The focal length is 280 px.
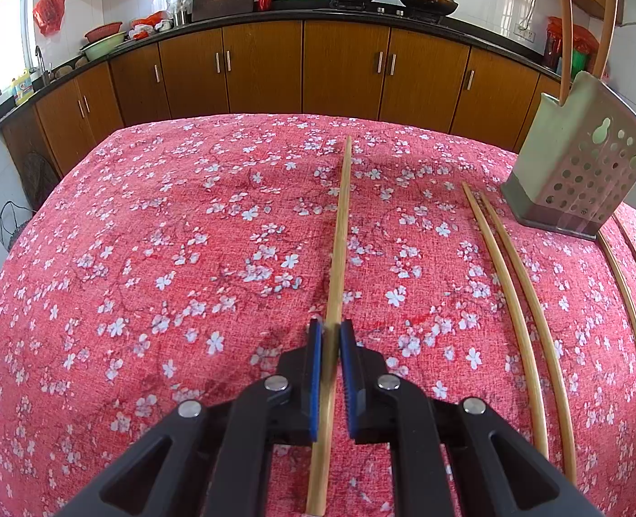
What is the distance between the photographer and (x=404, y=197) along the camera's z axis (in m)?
0.20

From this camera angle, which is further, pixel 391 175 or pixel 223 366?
pixel 391 175

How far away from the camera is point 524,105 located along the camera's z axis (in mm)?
985

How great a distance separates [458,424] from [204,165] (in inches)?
9.52

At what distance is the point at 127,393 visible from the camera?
0.331ft

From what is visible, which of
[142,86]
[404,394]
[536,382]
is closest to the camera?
[404,394]

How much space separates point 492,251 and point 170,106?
5.410 feet

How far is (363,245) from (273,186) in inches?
3.27

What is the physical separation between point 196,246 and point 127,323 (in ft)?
0.21

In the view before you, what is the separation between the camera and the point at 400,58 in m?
0.98

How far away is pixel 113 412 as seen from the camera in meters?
0.09

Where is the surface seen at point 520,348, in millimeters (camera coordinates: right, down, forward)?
(113, 50, 121)

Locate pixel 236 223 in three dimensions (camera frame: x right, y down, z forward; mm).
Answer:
(-52, -22, 174)

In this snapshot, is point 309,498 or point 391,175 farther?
point 391,175

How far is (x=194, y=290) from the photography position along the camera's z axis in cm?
14.1

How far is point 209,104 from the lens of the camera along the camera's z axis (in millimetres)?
1230

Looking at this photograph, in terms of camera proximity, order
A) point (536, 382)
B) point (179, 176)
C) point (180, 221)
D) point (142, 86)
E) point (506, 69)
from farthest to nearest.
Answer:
point (142, 86) → point (506, 69) → point (179, 176) → point (180, 221) → point (536, 382)

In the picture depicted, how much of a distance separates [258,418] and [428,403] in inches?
1.84

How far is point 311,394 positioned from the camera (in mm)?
75

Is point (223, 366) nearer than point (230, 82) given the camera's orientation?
Yes

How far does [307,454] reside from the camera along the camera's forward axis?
0.09 m

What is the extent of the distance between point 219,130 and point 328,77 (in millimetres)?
1101

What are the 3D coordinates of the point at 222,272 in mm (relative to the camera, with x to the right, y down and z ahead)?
(-53, 8, 149)
